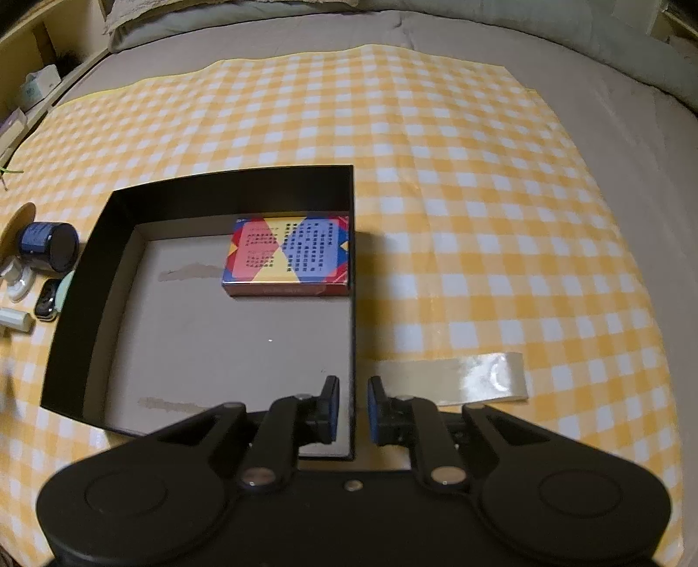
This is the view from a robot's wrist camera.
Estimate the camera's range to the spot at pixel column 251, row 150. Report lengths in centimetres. 30.8
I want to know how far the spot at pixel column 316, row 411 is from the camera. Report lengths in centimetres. 9.6
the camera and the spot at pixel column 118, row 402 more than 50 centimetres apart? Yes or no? No
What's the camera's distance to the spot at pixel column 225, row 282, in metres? 0.212
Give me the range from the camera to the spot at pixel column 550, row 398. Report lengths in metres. 0.197
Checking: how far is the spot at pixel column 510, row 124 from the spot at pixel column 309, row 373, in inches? 15.2
